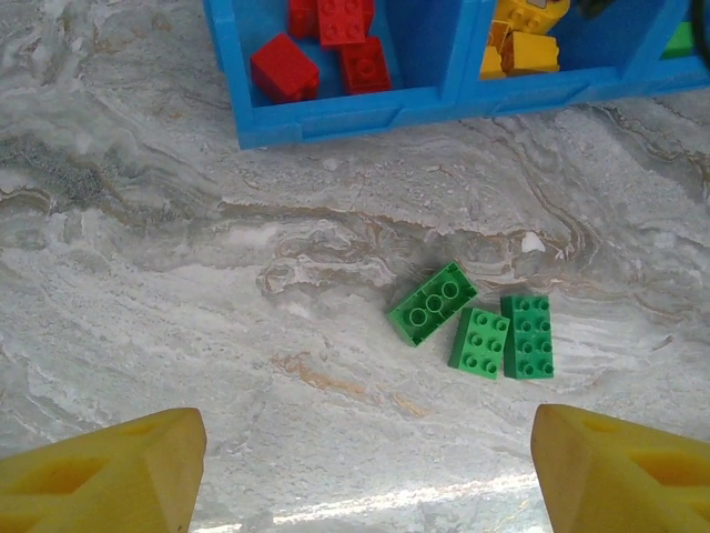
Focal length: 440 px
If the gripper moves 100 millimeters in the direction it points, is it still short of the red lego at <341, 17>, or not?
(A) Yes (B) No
(A) Yes
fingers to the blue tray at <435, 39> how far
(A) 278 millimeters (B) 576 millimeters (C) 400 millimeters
(A) 278 millimeters
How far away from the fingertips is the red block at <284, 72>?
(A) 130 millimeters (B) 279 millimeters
(B) 279 millimeters
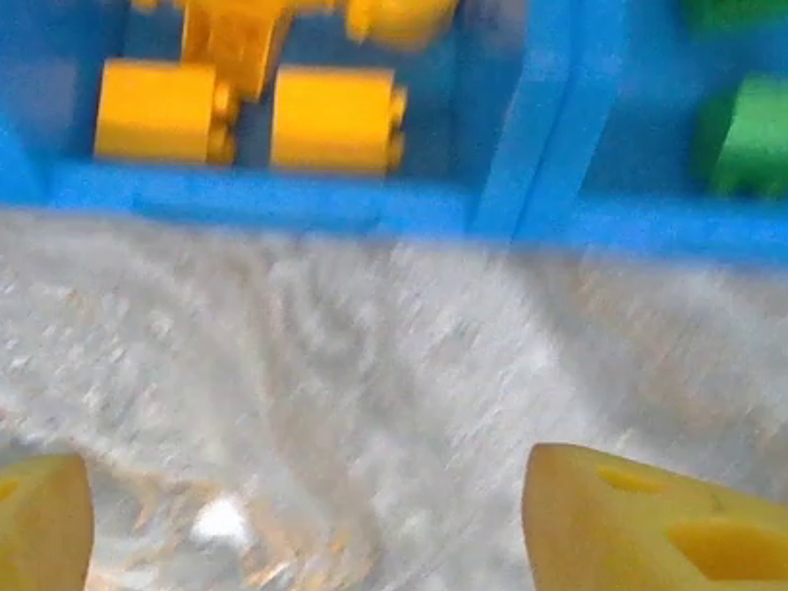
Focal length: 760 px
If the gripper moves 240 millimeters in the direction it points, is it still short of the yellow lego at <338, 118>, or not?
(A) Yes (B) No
(B) No
